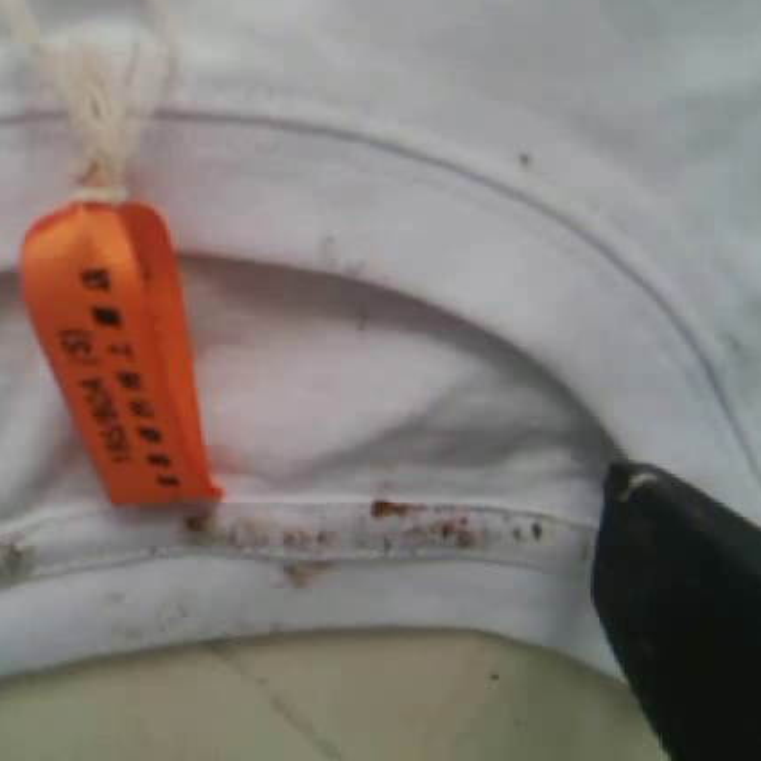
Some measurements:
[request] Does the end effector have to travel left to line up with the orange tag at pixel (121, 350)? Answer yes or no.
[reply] yes
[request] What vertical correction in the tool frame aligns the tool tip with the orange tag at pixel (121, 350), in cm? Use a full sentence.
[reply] To line the gripper up with the orange tag at pixel (121, 350) in its own frame, it must move 3.0 cm up.
